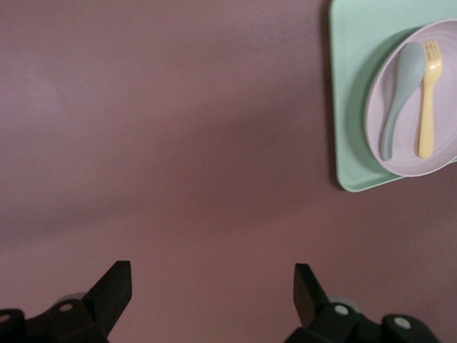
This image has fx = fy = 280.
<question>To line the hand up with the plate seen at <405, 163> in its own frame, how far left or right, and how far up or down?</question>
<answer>Right 26.3 centimeters, up 5.7 centimeters</answer>
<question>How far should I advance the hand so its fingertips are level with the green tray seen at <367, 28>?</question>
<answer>About 18.2 centimeters</answer>
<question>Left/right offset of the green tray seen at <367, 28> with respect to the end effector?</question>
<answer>Right 17.2 centimeters</answer>
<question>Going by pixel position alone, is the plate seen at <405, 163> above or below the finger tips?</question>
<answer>Above</answer>
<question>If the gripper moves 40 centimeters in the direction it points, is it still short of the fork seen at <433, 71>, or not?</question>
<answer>No</answer>
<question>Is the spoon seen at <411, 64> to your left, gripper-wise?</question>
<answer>No</answer>
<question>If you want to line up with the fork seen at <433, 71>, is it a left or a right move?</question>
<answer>Right</answer>
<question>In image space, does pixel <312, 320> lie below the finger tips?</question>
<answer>Yes</answer>
